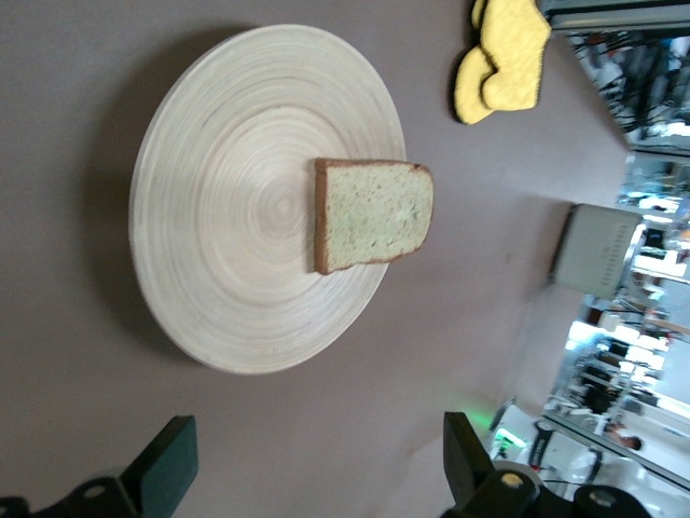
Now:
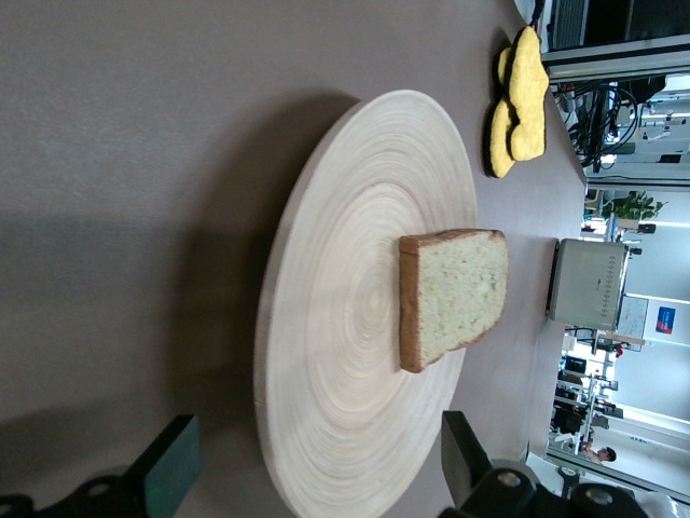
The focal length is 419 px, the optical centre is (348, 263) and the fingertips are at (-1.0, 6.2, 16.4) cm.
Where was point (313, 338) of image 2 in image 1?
[206, 219]
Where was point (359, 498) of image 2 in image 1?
[248, 353]
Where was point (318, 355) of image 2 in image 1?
[213, 234]
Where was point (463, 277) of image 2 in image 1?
[377, 201]
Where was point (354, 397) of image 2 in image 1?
[256, 280]
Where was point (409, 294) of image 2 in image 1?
[320, 207]
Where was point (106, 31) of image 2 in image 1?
out of view
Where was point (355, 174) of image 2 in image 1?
[249, 93]
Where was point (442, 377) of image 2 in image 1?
[359, 288]
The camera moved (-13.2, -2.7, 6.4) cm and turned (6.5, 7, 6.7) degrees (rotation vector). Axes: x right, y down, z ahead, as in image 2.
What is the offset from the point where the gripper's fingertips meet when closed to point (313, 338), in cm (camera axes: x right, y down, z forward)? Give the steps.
Match in image 1: (206, 219)
Lens distortion: small
Corrected for the turn = (206, 219) rotated by (-6.5, -7, -6.7) degrees = (145, 286)
Disparity in x = 145 − 313 = -168 px
Pixels from centre = 145 − 348 = -203 px
Depth = (focal length × move right − pixels from centre × move ahead) ÷ disparity = (419 × (-13.2) − (-203) × 6.4) ÷ (-168) = (-5530.8 − (-1299.2)) ÷ (-168) = -4231.6 ÷ (-168) = 25.2 cm
Right of the camera = (x − centre x) × depth ÷ focal length = (313 − 348) × 25.2 ÷ 419 = -2.1 cm
Down from the camera = (y − centre y) × depth ÷ focal length = (338 − 263) × 25.2 ÷ 419 = 4.5 cm
From the fingertips = (right, down, depth) − fingertips = (-2.1, 4.5, 25.2) − (-1.0, 6.2, 16.4) = (-1.1, -1.7, 8.8) cm
Would closing now pinch that exact spot? no
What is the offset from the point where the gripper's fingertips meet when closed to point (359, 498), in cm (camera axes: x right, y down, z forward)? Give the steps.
Match in image 1: (248, 353)
Lens distortion: small
Corrected for the turn = (248, 353) rotated by (-6.5, -7, -6.7) degrees = (203, 424)
Disparity in x = 203 − 359 = -156 px
Pixels from centre = 203 − 348 = -145 px
Depth = (focal length × move right − pixels from centre × move ahead) ÷ disparity = (419 × (-13.2) − (-145) × 6.4) ÷ (-156) = (-5530.8 − (-928)) ÷ (-156) = -4602.8 ÷ (-156) = 29.5 cm
Right of the camera = (x − centre x) × depth ÷ focal length = (359 − 348) × 29.5 ÷ 419 = 0.8 cm
Down from the camera = (y − centre y) × depth ÷ focal length = (498 − 263) × 29.5 ÷ 419 = 16.5 cm
From the fingertips = (right, down, depth) − fingertips = (0.8, 16.5, 29.5) − (-1.0, 6.2, 16.4) = (1.8, 10.3, 13.1) cm
Would closing now pinch that exact spot? no
